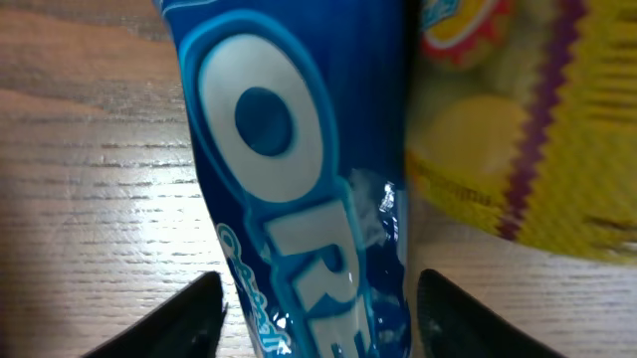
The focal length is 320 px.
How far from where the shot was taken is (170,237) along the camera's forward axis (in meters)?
0.103

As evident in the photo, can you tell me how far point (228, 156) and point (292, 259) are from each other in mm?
28

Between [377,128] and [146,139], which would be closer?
[377,128]

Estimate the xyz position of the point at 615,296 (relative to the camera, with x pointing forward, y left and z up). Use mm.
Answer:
(119, -111, -44)

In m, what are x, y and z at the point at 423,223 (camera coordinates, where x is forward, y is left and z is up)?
(0.104, -0.035, -0.015)

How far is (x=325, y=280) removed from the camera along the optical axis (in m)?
0.077

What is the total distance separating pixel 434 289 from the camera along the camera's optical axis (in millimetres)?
77

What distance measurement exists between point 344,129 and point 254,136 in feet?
0.059

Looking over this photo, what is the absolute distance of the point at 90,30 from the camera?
0.264ft

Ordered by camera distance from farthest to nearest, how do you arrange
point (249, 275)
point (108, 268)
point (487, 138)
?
1. point (108, 268)
2. point (249, 275)
3. point (487, 138)

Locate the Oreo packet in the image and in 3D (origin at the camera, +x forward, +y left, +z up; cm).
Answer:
(289, 149), at (6.5, 0.5, 0.6)

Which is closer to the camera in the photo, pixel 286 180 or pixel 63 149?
pixel 286 180

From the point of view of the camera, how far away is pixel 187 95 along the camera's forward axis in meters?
0.060

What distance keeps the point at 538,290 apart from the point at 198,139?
127 millimetres

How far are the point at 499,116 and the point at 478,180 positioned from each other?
0.034 feet

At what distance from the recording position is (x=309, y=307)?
8.0 cm

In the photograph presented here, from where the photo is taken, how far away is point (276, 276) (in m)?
0.078

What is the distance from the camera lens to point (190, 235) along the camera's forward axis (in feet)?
0.337
